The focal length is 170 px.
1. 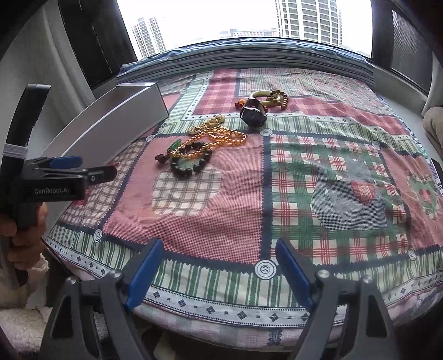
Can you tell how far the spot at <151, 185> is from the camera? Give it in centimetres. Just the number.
26.8
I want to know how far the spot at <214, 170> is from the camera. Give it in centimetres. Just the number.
25.9
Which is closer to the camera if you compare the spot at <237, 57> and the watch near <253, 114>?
watch near <253, 114>
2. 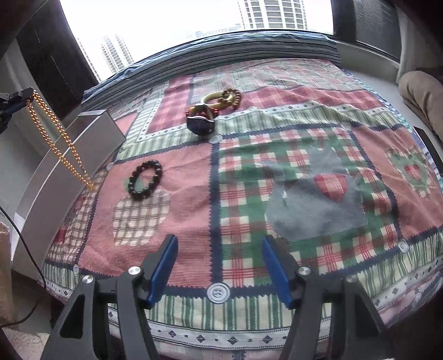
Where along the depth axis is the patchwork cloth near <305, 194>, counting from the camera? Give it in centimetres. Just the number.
18.8
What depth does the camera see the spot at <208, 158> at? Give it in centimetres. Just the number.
26.0
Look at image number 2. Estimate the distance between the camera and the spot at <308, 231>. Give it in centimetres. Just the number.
16.4
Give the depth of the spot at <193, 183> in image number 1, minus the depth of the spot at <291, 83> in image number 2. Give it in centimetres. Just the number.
-8.7
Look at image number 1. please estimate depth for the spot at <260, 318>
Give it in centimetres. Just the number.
13.2
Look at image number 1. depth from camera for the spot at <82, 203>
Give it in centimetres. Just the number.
28.0
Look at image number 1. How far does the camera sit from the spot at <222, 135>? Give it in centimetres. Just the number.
30.8
